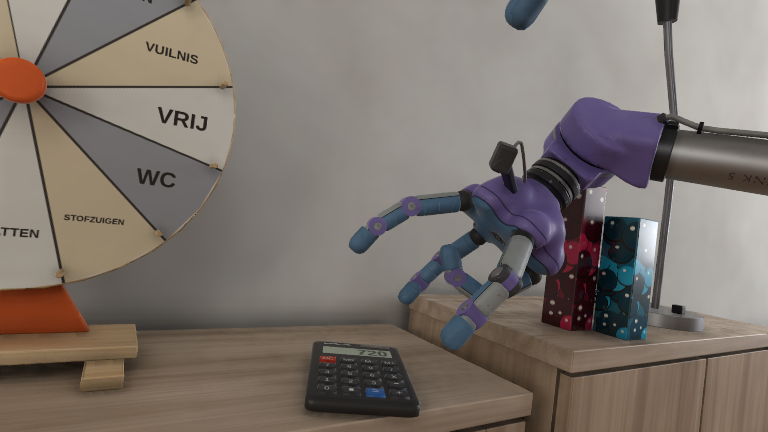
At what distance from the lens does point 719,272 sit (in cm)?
139.1

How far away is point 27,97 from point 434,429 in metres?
0.450

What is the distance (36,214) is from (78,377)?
14.8 cm

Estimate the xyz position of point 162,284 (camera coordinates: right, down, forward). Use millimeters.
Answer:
(-282, 87, 546)

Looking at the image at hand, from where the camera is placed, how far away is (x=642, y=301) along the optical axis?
0.567 meters

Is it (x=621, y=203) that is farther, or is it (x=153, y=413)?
(x=621, y=203)

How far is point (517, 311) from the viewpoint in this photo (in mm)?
680

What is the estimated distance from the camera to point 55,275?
374 millimetres

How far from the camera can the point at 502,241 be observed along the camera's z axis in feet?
1.556

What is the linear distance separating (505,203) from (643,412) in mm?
360

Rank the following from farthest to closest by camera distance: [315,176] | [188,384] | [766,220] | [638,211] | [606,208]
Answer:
1. [766,220]
2. [638,211]
3. [606,208]
4. [315,176]
5. [188,384]

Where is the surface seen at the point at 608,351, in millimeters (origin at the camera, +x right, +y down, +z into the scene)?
(263, 159, 502)

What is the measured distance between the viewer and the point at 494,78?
2.726 ft

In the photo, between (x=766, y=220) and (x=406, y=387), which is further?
(x=766, y=220)

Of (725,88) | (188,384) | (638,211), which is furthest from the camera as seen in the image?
(725,88)

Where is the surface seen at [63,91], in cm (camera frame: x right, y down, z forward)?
(-28.9, -11.2, 38.6)

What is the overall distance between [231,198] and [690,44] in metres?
1.339

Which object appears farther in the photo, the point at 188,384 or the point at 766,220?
the point at 766,220

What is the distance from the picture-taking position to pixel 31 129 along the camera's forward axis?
376mm

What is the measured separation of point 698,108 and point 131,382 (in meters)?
1.525

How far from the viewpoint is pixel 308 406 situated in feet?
1.172

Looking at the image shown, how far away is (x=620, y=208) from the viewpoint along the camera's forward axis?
3.533 ft

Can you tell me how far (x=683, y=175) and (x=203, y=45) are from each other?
0.510 metres
